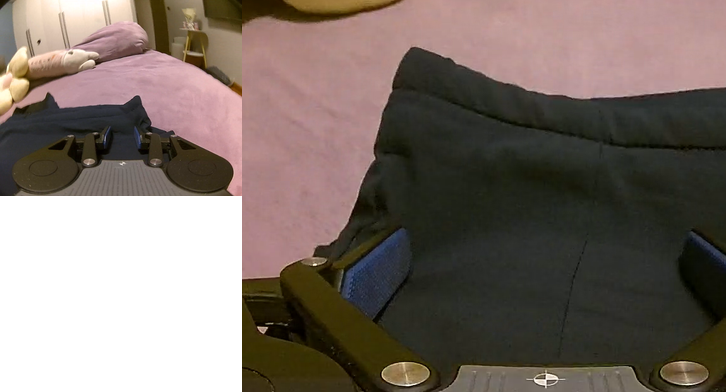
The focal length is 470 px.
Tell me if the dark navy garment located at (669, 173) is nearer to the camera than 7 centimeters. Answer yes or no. No.
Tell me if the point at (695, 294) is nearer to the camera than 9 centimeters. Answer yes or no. No.
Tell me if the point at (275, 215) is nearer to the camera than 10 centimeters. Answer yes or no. No.
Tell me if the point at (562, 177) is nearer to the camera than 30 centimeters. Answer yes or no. Yes.
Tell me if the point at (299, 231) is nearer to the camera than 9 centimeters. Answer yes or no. No.
